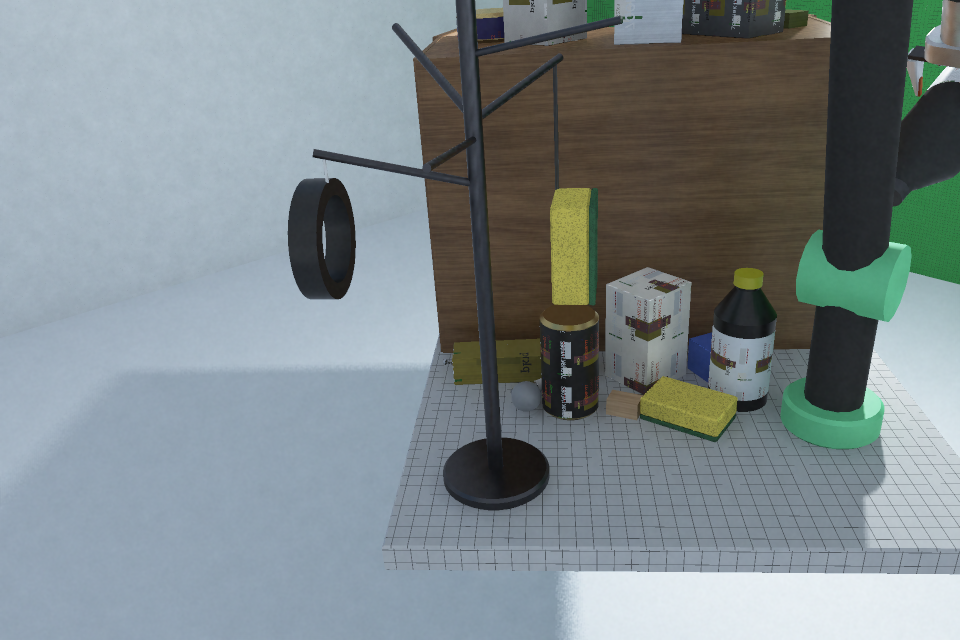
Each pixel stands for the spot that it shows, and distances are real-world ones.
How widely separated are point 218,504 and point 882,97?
83.25 inches

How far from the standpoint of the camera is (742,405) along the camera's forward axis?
88.5cm

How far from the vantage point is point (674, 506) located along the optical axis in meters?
0.752

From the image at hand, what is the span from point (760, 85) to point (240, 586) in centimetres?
173.0

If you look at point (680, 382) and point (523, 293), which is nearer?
point (680, 382)

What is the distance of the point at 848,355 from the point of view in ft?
2.578

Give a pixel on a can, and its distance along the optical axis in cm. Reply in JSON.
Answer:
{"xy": [569, 361], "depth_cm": 85.7}

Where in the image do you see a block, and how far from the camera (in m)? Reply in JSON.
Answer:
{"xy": [623, 404], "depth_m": 0.886}

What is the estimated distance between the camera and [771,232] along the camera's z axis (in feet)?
3.100

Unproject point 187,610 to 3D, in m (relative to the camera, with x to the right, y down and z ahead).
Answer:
(-0.723, 0.718, 1.927)

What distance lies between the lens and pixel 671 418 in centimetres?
86.1

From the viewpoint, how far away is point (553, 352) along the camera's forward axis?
2.820ft

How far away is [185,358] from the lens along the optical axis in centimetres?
314.4

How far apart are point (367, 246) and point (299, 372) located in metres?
1.347

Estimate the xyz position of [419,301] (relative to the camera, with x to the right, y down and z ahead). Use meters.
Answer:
(-0.272, -0.083, 3.502)

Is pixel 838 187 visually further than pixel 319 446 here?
No

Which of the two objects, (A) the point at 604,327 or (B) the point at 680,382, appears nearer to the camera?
(B) the point at 680,382

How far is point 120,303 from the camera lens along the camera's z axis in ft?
12.122

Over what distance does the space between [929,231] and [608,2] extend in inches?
80.26
